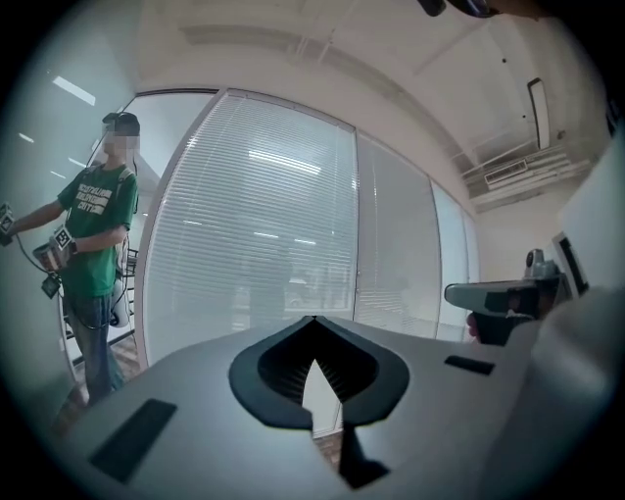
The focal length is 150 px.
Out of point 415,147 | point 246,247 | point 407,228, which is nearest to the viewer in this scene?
point 246,247

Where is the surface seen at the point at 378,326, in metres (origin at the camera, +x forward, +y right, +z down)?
(0.817, 0.411, 0.482)

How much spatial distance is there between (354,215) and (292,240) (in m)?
0.406

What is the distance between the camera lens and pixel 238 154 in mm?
651

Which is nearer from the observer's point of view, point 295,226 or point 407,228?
point 295,226

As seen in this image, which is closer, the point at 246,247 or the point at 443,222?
the point at 246,247

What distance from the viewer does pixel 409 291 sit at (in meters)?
0.950

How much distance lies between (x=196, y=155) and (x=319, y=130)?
2.583ft

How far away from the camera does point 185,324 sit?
490mm

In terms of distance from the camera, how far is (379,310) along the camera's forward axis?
83.2cm

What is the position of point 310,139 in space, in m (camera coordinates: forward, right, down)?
(0.813, -0.016, -0.707)

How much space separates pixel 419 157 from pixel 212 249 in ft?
6.912

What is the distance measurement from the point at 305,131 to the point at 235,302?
1.066 m

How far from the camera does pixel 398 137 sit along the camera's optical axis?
3.944 feet

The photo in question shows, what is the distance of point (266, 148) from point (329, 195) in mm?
447

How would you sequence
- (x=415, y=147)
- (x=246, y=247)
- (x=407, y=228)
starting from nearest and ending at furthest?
(x=246, y=247) < (x=407, y=228) < (x=415, y=147)

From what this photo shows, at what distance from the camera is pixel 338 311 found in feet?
2.427

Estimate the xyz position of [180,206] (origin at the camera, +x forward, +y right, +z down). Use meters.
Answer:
(0.535, -0.610, -0.200)

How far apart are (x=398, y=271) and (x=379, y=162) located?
2.788 ft

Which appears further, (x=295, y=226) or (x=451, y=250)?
(x=451, y=250)

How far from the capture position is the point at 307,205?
750 millimetres

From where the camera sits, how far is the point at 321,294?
0.719 metres

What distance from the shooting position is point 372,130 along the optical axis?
1062 mm
